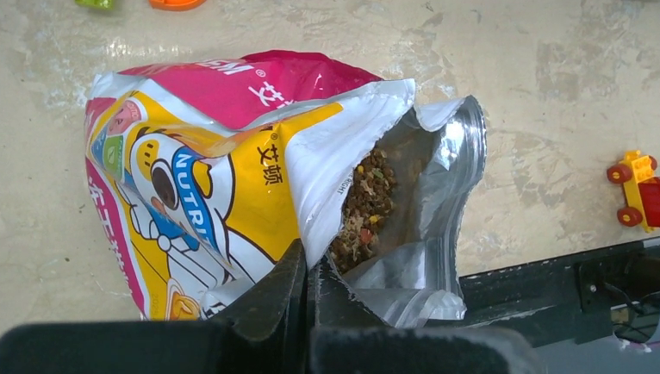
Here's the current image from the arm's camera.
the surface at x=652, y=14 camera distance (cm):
55
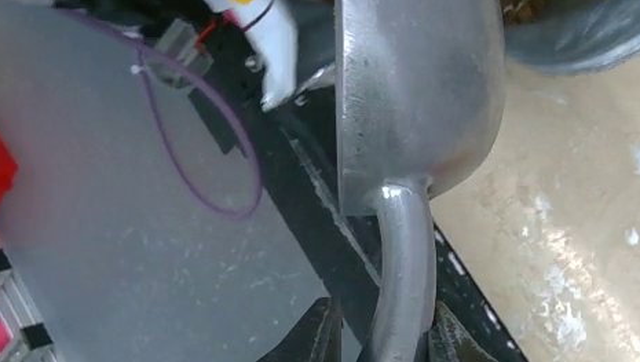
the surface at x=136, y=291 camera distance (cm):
63
